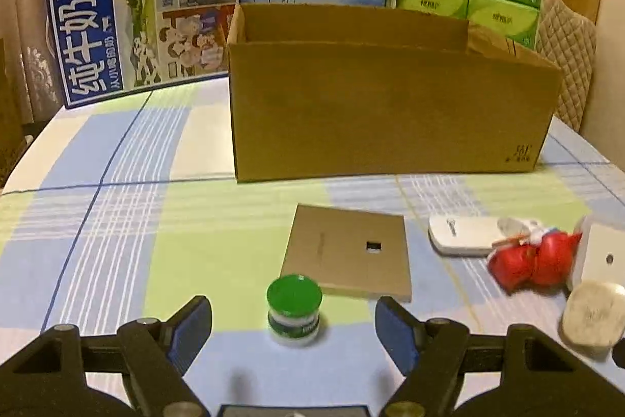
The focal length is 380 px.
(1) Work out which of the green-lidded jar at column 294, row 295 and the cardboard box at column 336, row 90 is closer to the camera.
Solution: The green-lidded jar, I think.
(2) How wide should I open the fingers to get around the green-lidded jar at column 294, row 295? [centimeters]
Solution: It measures about 3 cm.
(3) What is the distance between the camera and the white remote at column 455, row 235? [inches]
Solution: I'd say 11 in.
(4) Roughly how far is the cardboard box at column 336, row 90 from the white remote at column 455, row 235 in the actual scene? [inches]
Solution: I'd say 6 in.
